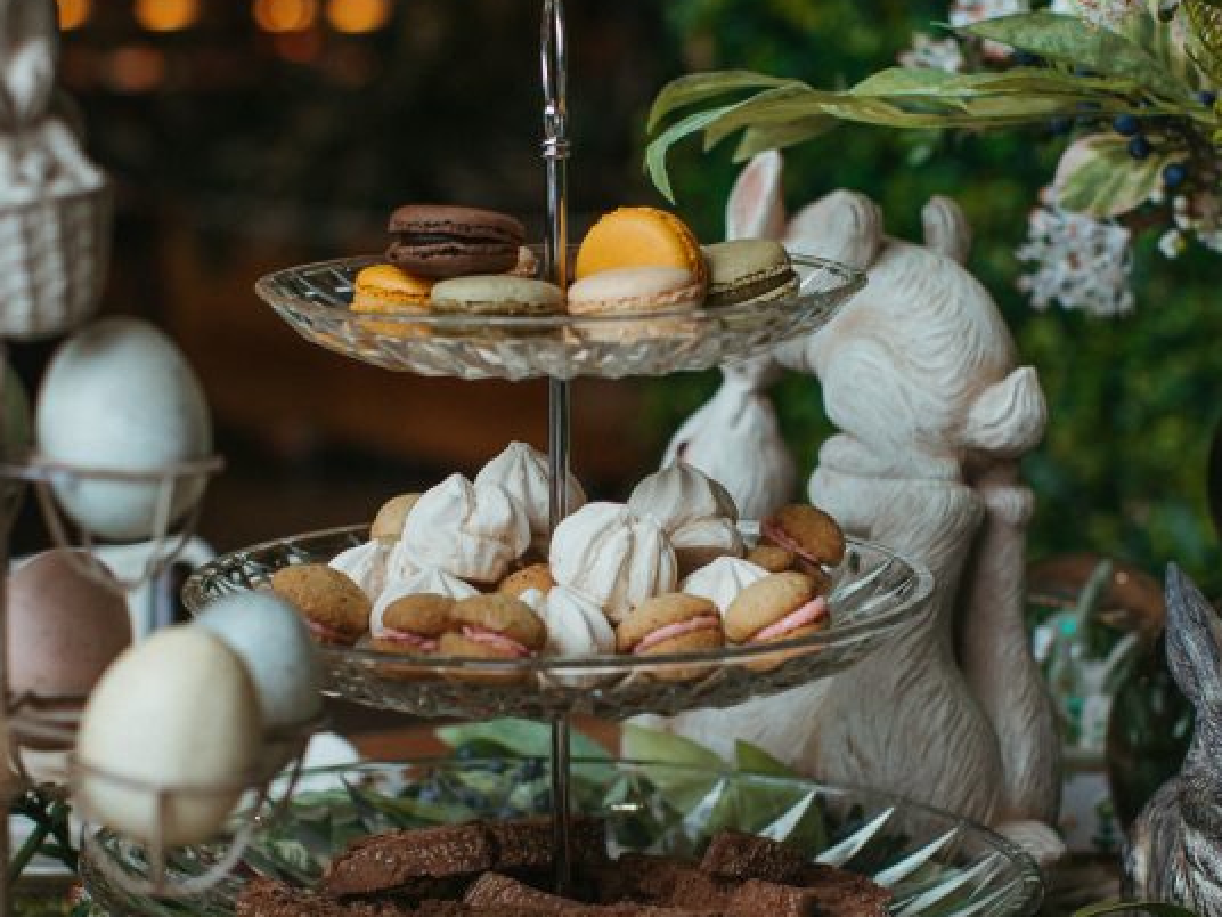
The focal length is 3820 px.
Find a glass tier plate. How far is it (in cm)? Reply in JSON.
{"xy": [630, 815], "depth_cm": 144.3}
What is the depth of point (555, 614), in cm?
124.3
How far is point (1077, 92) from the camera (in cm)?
147.8
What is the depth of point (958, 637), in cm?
151.4
